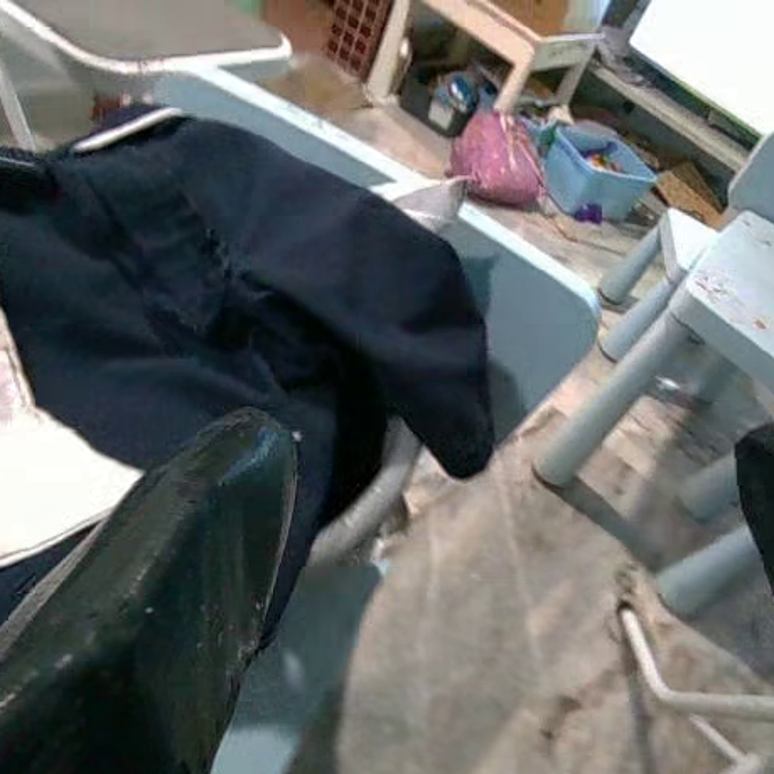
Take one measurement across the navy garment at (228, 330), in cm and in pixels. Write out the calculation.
Physical size ≈ 19.7 cm
Edge pixels: (108, 454), (365, 191)
Size in pixels = √((365 − 108)² + (454 − 191)²) = 368 px
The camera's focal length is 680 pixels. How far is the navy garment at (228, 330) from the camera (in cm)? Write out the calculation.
Distance = focal length × physical size / size in pixels = 680 × 19.7 / 368 = 36.4 cm
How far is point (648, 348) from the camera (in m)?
1.012
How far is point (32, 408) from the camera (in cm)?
30.2
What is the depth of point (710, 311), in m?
0.936
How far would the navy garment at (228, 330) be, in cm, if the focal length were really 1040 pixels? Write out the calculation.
Distance = focal length × physical size / size in pixels = 1040 × 19.7 / 368 = 55.7 cm
